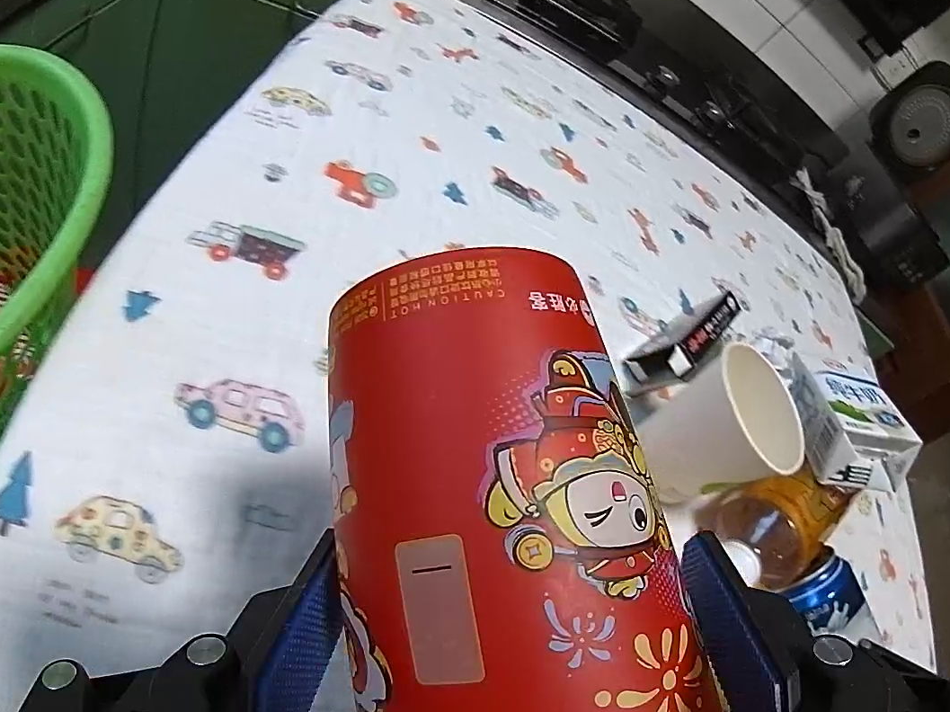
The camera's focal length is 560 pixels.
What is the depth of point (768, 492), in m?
0.291
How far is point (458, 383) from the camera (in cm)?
9.3
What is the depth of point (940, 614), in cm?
246.0
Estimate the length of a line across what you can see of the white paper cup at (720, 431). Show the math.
Physical size ≈ 6.1 cm
Edge pixels: (698, 372), (740, 484)
Apparent size = sqrt((740 - 698)^2 + (484 - 372)^2) = 120 px
